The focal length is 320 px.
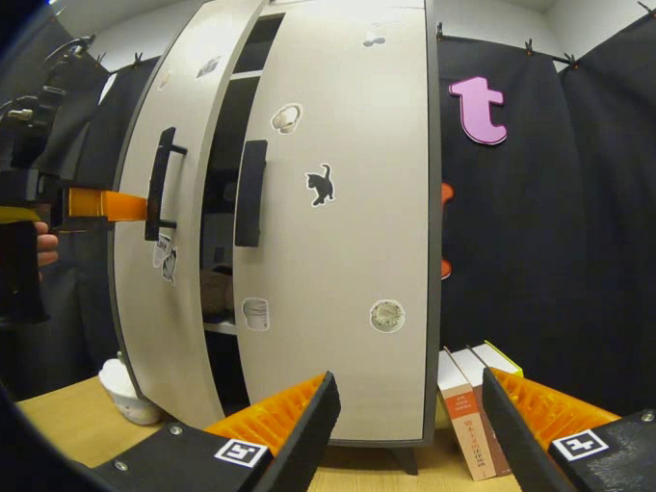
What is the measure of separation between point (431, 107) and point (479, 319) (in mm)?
664

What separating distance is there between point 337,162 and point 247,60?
0.52 m

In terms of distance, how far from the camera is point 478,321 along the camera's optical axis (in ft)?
2.50

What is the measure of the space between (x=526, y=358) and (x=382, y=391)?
1.983 ft

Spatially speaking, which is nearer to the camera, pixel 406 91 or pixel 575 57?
pixel 406 91

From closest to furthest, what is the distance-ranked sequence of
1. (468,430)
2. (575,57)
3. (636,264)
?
(468,430) → (636,264) → (575,57)

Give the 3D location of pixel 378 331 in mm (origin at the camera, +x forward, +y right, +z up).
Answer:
(379, 60, -126)

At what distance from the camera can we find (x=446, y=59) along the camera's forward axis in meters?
0.83

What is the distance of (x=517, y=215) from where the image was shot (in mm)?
750

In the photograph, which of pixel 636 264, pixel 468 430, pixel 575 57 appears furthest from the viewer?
pixel 575 57

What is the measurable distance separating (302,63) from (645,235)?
0.90 meters

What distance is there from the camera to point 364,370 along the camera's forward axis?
382 millimetres

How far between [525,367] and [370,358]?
64.3cm

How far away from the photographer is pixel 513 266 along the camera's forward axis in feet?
2.44

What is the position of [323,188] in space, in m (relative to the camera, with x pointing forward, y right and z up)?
(0.390, -0.008, 0.083)

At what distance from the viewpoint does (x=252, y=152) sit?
37.1 centimetres

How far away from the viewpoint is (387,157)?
37.7 cm

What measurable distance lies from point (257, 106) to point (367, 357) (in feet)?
1.41

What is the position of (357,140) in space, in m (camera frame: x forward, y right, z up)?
(0.384, 0.035, 0.158)

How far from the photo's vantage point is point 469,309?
77.1 cm

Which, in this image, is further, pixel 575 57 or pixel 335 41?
pixel 575 57

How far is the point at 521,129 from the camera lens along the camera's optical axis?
0.76 m
